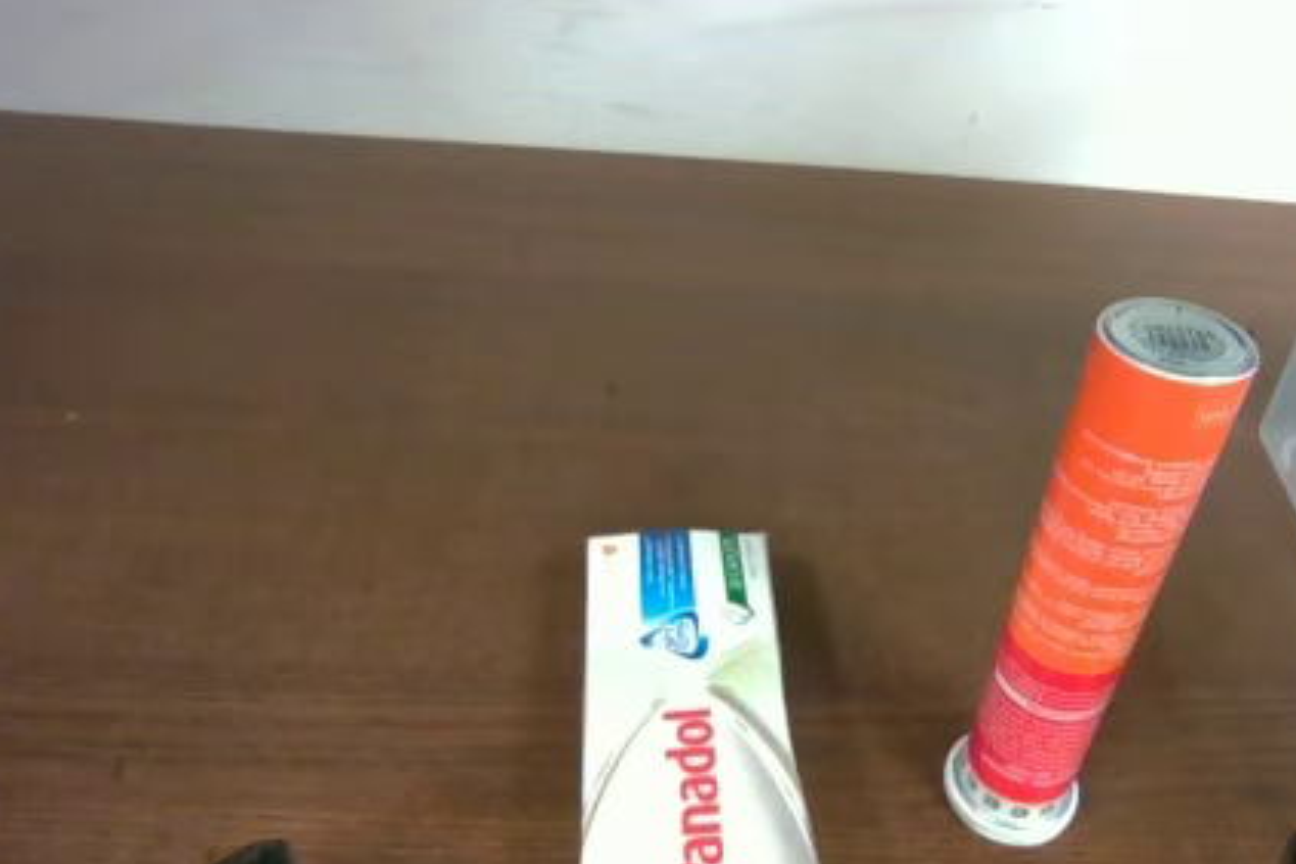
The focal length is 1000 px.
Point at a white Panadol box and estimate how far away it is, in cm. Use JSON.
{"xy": [697, 847], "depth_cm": 21.1}
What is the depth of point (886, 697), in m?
0.283
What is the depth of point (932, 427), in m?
0.385
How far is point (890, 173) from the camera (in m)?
0.571
